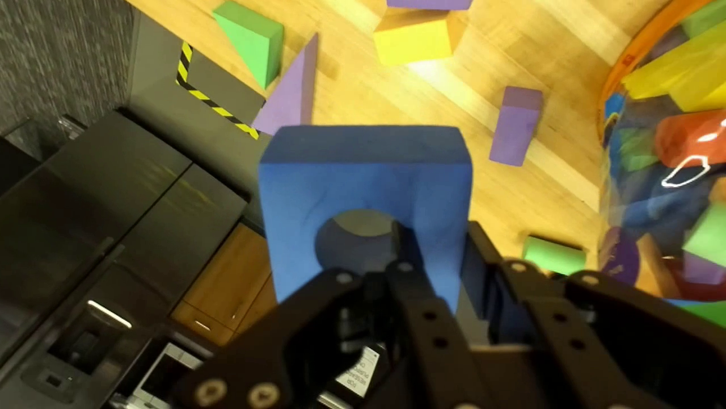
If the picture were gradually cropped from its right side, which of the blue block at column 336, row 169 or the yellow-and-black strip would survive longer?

the yellow-and-black strip

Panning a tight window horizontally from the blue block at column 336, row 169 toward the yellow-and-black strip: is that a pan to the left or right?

left

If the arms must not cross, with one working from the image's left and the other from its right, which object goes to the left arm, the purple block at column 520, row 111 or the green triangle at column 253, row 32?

the green triangle

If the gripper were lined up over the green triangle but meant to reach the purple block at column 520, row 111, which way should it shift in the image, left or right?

right

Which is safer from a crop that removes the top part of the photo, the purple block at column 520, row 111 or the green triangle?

the purple block

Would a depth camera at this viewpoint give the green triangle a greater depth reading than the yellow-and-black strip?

no

